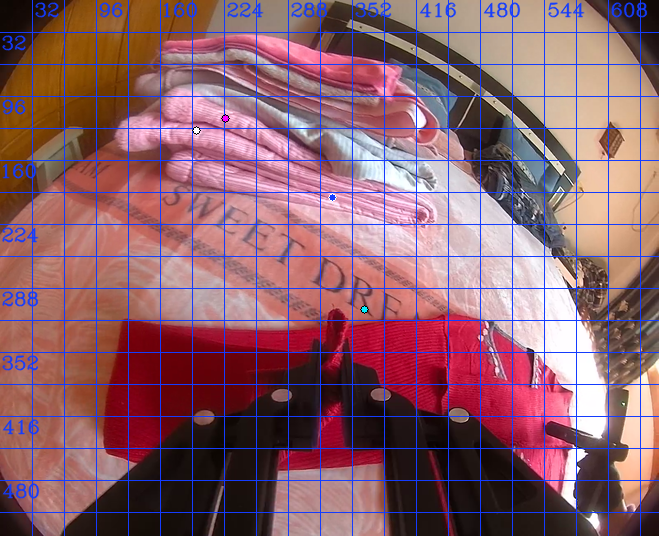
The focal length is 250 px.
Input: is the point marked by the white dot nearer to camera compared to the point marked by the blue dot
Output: yes
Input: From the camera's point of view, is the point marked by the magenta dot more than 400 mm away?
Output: no
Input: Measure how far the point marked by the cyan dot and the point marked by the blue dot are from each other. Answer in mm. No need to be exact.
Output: 163 mm
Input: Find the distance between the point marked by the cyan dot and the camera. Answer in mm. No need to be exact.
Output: 273 mm
